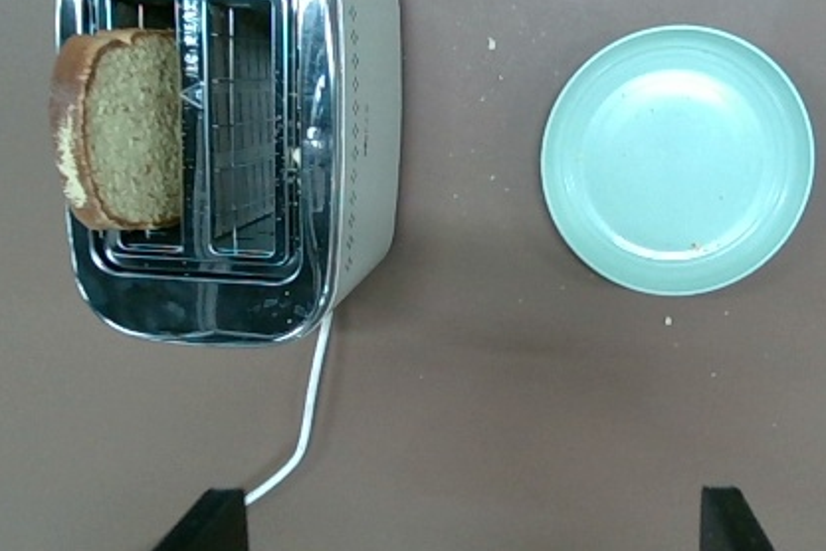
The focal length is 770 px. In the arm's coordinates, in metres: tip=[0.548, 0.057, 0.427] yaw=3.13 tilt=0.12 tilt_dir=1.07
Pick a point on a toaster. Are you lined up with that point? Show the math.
Toaster: at (278, 10)
Spot straight below the gripper: (543, 188)
Offset right in the picture: about -0.129 m
Offset up in the picture: about 0.120 m
Picture right, in the arm's axes = (cos(yaw), sin(yaw)) = (cos(3.13), sin(3.13)) = (-1.000, 0.012)
Picture up, in the arm's axes = (-sin(yaw), cos(yaw)) = (-0.012, -1.000)
Move = offset right * picture right + offset up * picture up = -0.129 * (-1.000, 0.012) + 0.120 * (-0.012, -1.000) = (0.128, -0.122) m
Target = tip + move = (0.548, 0.057) + (0.128, -0.122) = (0.676, -0.065) m
Length of the move = sqrt(0.128^2 + (-0.122)^2) = 0.177 m
Lined up (within 0.02 m)? 0.177 >= 0.02, so no
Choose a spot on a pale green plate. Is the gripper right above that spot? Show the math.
Pale green plate: at (680, 135)
Spot straight below the gripper: (543, 188)
Offset right in the picture: about 0.103 m
Offset up in the picture: about 0.035 m
Picture right, in the arm's axes = (cos(yaw), sin(yaw)) = (cos(3.13), sin(3.13)) = (-1.000, 0.012)
Picture up, in the arm's axes = (-sin(yaw), cos(yaw)) = (-0.012, -1.000)
Move = offset right * picture right + offset up * picture up = 0.103 * (-1.000, 0.012) + 0.035 * (-0.012, -1.000) = (-0.103, -0.034) m
Target = tip + move = (0.548, 0.057) + (-0.103, -0.034) = (0.445, 0.023) m
Length of the move = sqrt((-0.103)^2 + (-0.034)^2) = 0.108 m
Lined up (within 0.02 m)? 0.108 >= 0.02, so no
